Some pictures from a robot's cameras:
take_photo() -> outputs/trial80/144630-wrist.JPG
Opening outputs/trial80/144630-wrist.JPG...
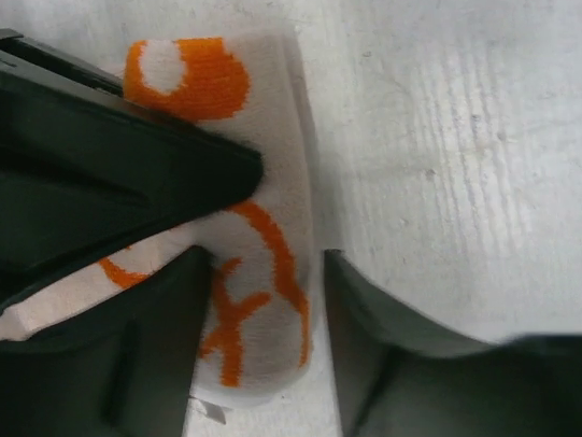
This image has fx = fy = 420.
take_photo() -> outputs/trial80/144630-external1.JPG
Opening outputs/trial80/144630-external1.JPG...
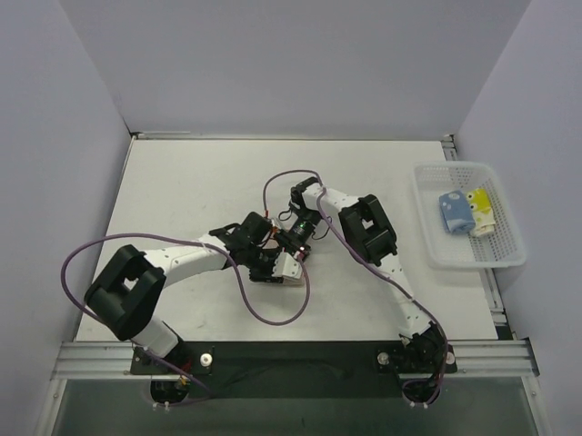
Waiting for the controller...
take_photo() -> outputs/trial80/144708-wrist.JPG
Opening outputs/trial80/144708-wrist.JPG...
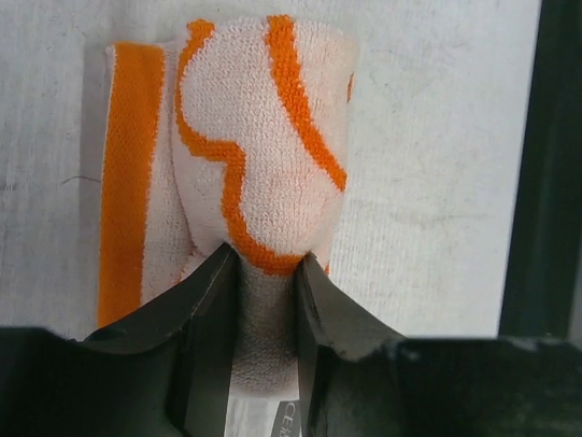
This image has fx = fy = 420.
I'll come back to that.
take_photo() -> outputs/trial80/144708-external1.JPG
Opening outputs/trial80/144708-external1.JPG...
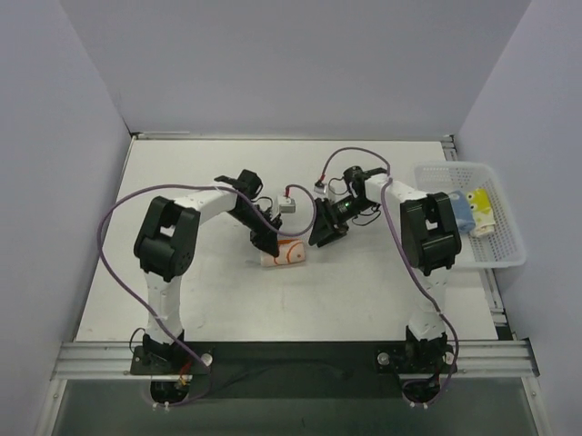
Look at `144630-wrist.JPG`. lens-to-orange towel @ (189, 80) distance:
120 mm.
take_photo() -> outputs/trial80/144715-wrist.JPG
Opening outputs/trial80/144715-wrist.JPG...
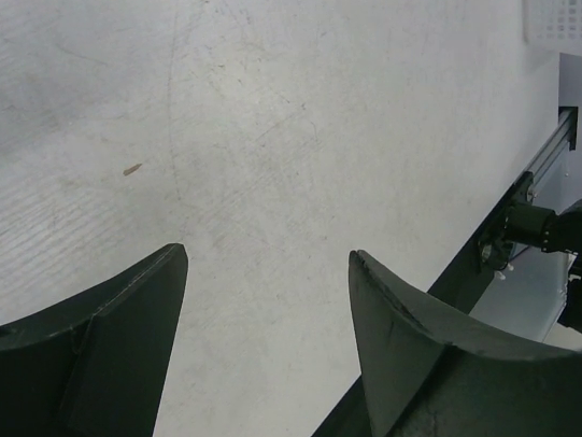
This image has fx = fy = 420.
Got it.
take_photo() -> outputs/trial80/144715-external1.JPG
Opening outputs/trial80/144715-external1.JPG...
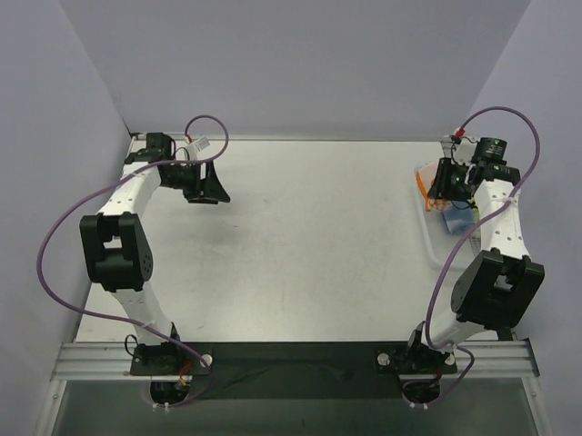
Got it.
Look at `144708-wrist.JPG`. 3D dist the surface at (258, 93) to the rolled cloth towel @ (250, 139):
13 mm.
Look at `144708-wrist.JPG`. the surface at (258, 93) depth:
115 mm.
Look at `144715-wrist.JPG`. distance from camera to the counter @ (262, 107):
305 mm.
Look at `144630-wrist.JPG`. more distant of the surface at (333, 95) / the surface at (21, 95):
The surface at (333, 95).
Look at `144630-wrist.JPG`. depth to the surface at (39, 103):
94 mm.
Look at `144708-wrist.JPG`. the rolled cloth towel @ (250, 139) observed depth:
118 mm.
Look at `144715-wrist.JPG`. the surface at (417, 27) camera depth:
412 mm.
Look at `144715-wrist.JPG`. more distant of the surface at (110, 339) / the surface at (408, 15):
The surface at (408, 15).
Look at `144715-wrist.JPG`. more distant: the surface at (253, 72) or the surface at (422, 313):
The surface at (253, 72).
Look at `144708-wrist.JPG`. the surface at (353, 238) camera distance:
217 mm.
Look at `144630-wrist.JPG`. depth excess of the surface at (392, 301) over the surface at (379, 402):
30 mm.
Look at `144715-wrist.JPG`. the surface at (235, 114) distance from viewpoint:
292 mm.
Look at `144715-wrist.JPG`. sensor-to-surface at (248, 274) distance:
335 mm.
